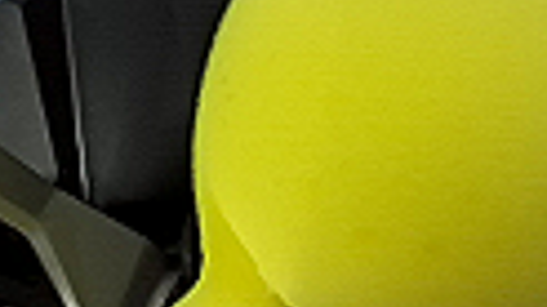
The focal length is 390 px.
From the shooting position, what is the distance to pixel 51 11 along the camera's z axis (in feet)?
1.27

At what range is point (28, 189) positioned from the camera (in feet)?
0.72

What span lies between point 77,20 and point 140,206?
7.95 inches

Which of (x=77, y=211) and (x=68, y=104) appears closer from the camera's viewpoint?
(x=77, y=211)

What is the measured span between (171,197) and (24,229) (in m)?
0.15

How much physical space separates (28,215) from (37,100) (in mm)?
210

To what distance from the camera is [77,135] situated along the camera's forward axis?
0.40 metres

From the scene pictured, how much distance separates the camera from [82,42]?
0.39 metres

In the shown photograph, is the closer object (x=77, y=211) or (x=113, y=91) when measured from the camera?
(x=77, y=211)

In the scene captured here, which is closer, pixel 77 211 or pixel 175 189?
pixel 77 211

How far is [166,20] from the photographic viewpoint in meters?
0.33

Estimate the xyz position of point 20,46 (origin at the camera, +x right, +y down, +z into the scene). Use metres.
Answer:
(-0.253, -0.107, 0.375)

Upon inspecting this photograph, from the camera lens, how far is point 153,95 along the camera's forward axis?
0.35 meters

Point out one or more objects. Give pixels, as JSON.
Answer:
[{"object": "sponge", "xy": [433, 135]}]

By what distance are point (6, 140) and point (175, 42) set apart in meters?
0.25

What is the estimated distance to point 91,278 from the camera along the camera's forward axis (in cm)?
24.2

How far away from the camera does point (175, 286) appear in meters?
0.28

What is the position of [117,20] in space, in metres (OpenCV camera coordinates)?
(-0.147, -0.126, 0.359)
